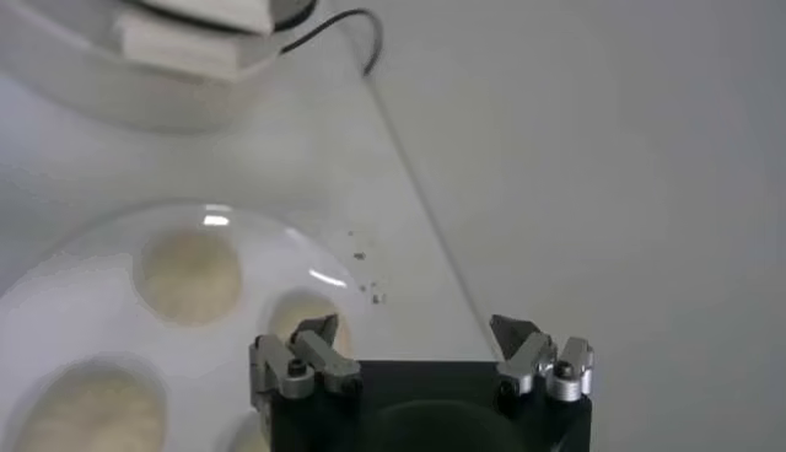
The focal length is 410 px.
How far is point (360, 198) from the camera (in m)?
0.528
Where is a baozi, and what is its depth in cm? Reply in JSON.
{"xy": [186, 273], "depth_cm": 35.0}
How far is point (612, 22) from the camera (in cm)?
39.6
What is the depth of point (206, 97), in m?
0.387
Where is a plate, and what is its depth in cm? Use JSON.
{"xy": [73, 295], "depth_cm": 29.0}
